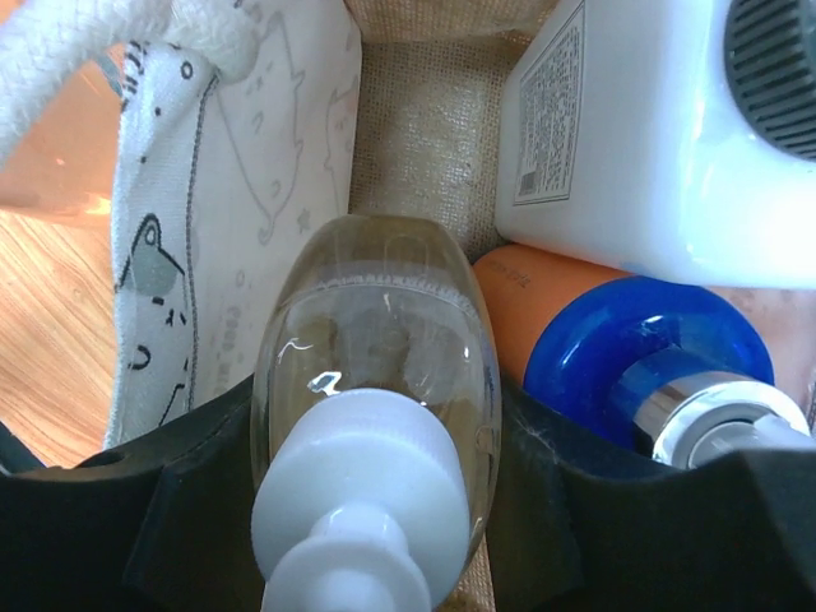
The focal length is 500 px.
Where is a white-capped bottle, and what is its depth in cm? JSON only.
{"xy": [375, 411], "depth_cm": 7.6}
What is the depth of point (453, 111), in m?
0.227
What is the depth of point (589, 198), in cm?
10.5
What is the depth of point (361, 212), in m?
0.236
